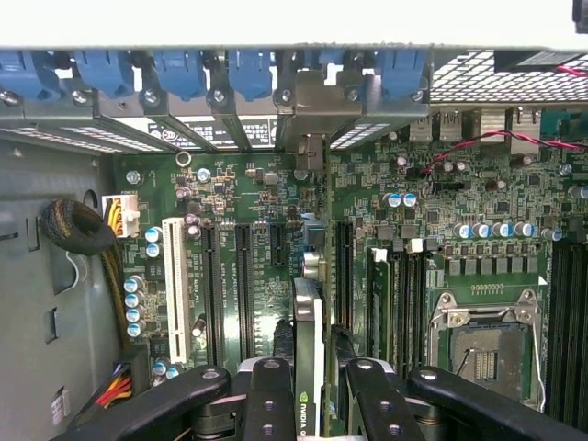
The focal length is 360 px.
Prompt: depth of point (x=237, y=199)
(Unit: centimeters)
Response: 22.0 cm.

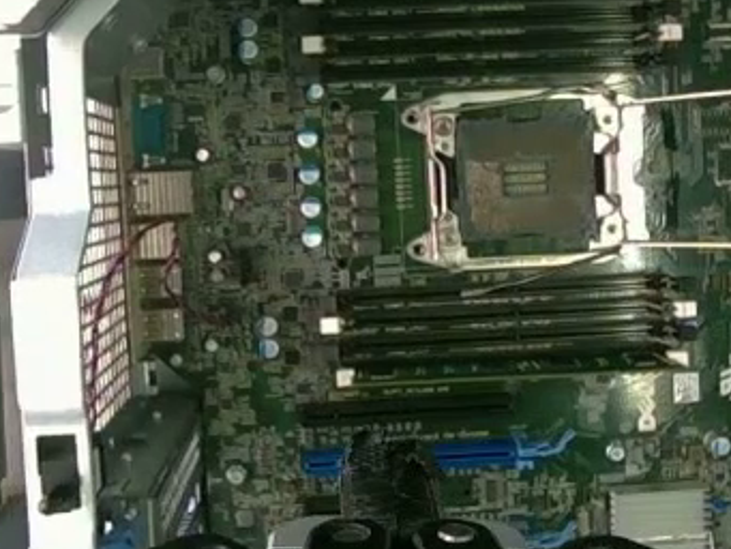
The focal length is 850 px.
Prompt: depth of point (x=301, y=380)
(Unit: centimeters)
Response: 36.5 cm.

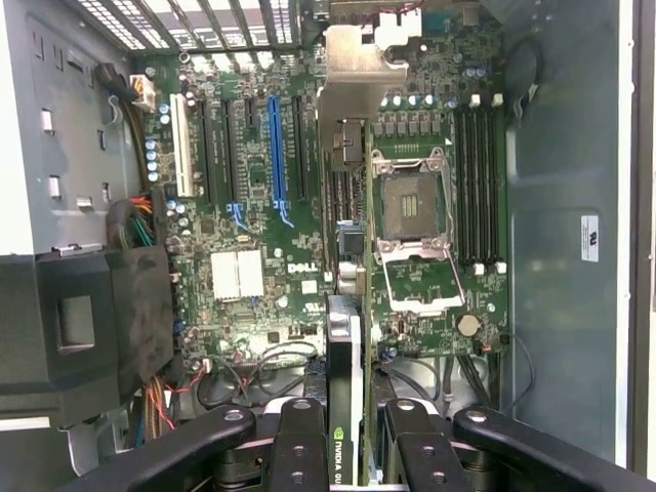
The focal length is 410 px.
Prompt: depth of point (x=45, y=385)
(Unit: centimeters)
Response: 22.2 cm.

